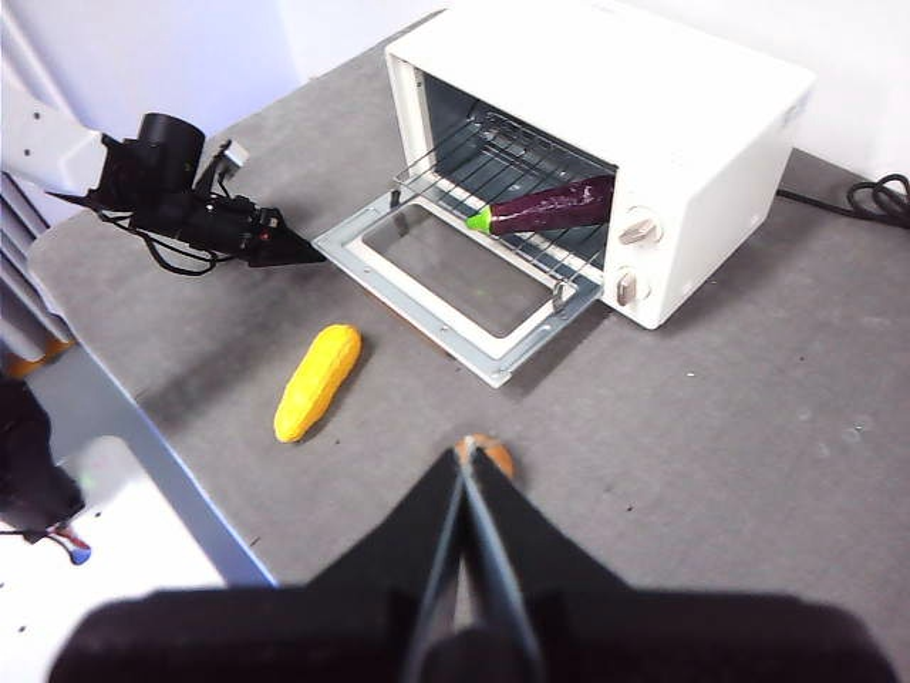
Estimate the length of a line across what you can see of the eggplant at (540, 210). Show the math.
Physical size: about 3.7 cm
Edges: (539, 192), (543, 231)
Size in pixels = sqrt((543 - 539)^2 + (231 - 192)^2) = 39 px
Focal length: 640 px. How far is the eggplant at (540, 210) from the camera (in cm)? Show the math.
Distance = focal length * physical size / size in pixels = 640 * 3.7 / 39 = 60.7 cm
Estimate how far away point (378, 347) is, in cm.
68.3
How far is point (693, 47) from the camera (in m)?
0.609
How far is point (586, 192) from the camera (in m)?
0.622
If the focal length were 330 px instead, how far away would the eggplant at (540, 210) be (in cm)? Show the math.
Distance = focal length * physical size / size in pixels = 330 * 3.7 / 39 = 31.3 cm
